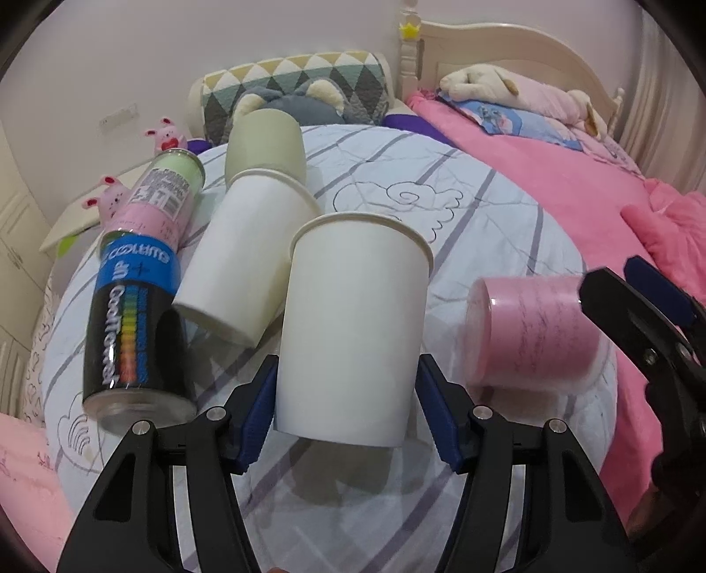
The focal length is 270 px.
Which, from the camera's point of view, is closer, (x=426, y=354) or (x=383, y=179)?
(x=426, y=354)

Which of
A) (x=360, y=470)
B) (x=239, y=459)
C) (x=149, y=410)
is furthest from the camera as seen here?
(x=360, y=470)

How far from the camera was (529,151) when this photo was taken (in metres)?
0.638

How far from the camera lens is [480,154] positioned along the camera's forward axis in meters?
0.609

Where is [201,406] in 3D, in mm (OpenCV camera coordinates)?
(-81, 65, 126)

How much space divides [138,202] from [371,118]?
871mm

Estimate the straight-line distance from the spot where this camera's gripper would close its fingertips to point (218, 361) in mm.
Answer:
77

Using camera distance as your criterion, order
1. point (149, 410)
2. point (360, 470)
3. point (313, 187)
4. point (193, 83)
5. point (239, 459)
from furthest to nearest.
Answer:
point (193, 83) → point (313, 187) → point (360, 470) → point (149, 410) → point (239, 459)

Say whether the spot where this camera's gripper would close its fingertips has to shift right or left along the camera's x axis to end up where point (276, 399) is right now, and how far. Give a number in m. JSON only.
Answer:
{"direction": "left", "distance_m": 0.027}

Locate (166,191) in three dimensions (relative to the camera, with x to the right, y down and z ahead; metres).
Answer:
(-0.144, -0.078, 0.171)

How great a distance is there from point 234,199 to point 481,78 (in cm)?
112.2

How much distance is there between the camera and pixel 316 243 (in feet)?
0.344

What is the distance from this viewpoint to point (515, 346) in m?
0.096

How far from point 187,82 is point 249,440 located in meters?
1.243

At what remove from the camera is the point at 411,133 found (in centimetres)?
33.2

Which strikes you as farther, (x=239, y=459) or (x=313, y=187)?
(x=313, y=187)

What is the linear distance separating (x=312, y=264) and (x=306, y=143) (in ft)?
0.905

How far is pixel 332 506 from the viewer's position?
0.097m

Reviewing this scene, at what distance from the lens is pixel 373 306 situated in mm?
92

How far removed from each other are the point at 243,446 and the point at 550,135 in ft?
4.196

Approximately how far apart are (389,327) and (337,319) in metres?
0.018

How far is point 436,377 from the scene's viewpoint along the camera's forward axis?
9.1 centimetres

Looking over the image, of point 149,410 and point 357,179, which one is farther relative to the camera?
point 357,179

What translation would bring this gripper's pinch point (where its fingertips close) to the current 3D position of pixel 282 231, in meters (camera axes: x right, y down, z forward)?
(-0.033, -0.065, 0.006)

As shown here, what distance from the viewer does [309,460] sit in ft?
0.367

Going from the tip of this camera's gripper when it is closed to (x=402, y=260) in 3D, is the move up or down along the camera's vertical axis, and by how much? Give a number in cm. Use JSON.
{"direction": "up", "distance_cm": 4.6}

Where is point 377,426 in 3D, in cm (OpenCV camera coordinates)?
(1.0, 4.5, 8.1)
